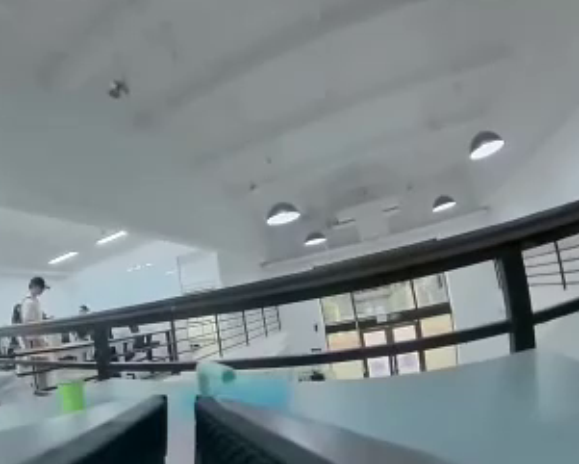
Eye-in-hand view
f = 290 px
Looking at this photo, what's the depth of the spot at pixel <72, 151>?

261 cm

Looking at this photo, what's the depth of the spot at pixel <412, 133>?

588 cm

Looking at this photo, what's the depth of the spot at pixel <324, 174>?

644 cm

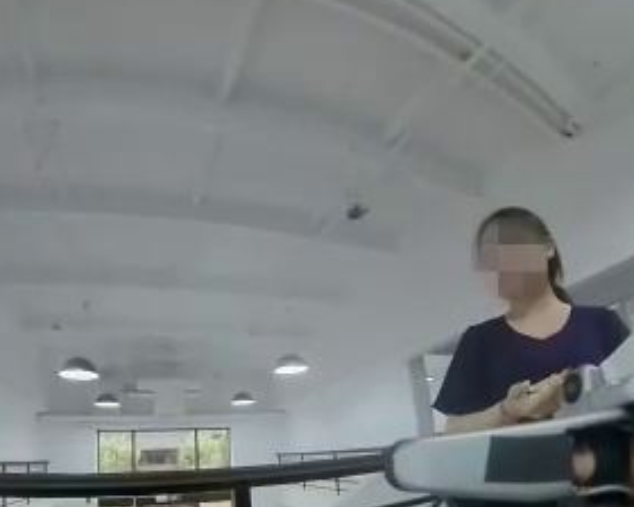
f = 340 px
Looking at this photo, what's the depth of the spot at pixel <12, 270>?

389 cm

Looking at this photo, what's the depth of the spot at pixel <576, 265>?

346 cm

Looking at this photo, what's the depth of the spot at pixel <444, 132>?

362 cm

